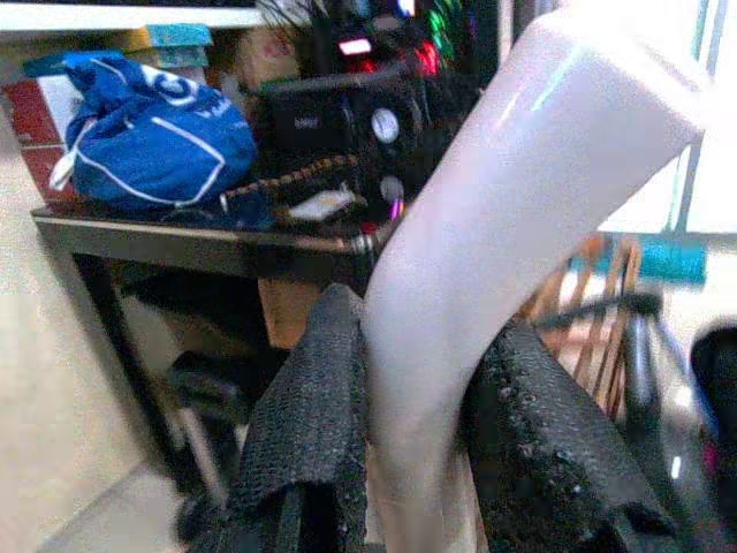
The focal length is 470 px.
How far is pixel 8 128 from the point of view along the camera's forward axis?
0.881m

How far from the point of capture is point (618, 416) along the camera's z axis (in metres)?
0.711

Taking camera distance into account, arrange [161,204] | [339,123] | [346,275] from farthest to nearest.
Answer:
[339,123] → [161,204] → [346,275]

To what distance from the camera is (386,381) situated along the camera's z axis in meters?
0.075

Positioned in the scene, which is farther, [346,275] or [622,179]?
[346,275]

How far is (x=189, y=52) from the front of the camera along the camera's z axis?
0.869 meters

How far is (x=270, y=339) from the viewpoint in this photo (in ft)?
2.765

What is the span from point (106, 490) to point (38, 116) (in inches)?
32.62

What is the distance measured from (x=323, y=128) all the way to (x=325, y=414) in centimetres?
95.4

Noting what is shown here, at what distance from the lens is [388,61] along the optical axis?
94.7 centimetres

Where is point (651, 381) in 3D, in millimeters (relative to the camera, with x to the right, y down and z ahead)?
(418, 162, 692)

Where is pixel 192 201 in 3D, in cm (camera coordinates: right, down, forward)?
(-27.6, -11.2, 72.2)

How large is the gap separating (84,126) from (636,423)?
3.282 feet

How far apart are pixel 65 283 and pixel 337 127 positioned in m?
0.661

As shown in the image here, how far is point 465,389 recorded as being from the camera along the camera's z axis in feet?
0.248

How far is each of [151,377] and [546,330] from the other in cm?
83.7

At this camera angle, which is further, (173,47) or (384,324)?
(173,47)

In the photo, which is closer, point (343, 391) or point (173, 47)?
point (343, 391)

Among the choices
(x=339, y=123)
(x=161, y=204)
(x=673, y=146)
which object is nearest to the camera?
(x=673, y=146)

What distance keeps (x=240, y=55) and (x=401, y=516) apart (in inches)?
45.98

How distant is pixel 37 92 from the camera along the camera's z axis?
2.637 ft

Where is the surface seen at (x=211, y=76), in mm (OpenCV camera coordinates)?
(-379, -468, 1103)

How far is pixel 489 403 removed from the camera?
6.8cm
